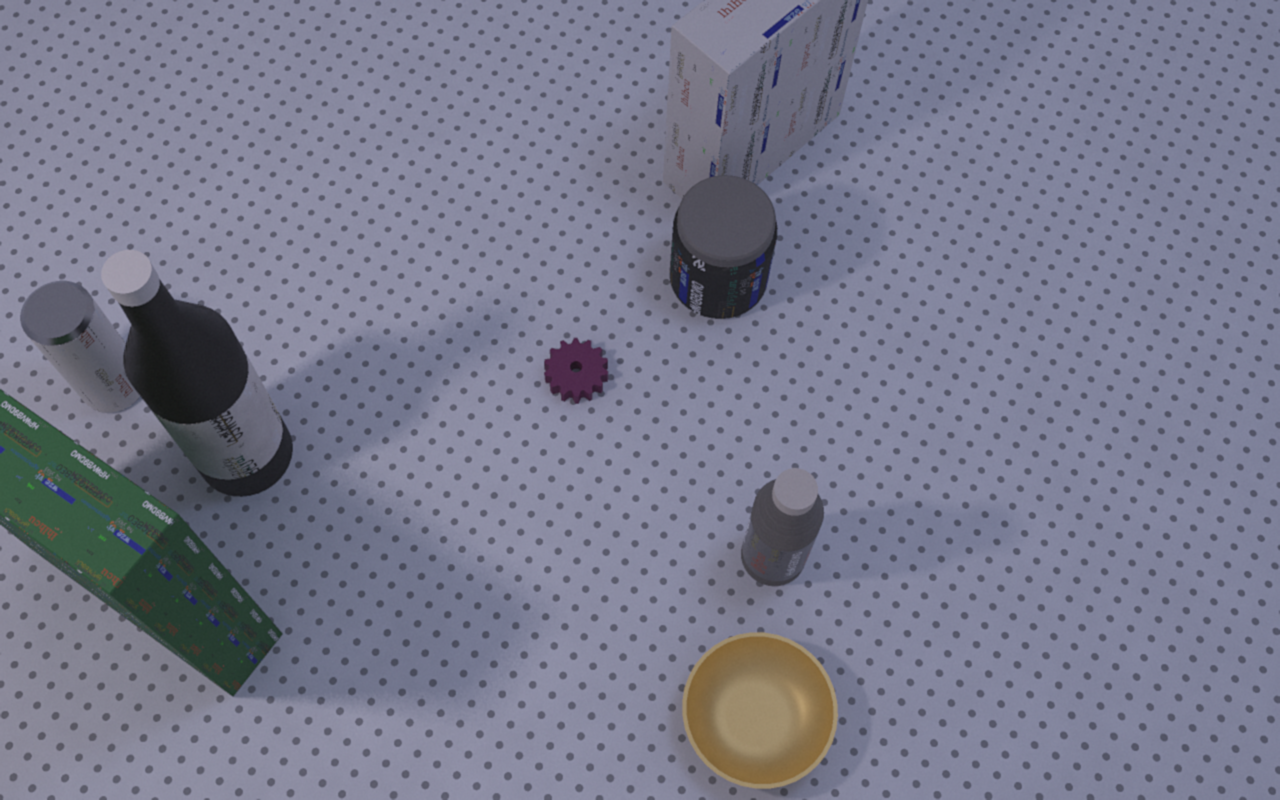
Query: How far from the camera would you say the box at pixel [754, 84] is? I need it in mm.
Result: Roughly 1078 millimeters
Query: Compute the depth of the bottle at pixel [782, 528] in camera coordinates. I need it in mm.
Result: Roughly 992 millimeters
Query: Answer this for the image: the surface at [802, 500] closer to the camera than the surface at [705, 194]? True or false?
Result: True
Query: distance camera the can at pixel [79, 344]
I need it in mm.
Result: Roughly 1040 millimeters
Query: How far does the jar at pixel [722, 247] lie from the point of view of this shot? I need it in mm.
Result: Roughly 1102 millimeters
